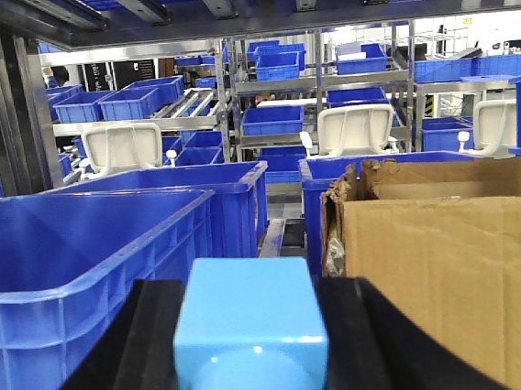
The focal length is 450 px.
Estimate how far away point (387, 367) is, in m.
0.082
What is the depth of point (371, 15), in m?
0.859
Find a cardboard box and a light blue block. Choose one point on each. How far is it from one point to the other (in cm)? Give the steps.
Cardboard box: pixel (450, 254), depth ≈ 31.9 cm
Light blue block: pixel (250, 340), depth ≈ 8.5 cm
Gap across the image ≈ 14.4 cm
Depth gap = 31.9 - 8.5 = 23.4 cm
Total distance = √(gap across the image² + depth gap²) = √(14.4² + 23.4²) = 27.5 cm
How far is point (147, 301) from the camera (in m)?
0.099
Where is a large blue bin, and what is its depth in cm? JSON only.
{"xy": [52, 306], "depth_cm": 25.0}
